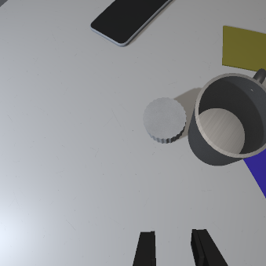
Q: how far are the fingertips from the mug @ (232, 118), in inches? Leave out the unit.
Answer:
8.1
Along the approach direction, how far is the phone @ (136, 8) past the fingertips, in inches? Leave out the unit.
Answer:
10.3
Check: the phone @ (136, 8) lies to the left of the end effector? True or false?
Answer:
true
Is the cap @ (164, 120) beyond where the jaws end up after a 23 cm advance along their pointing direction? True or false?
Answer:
false
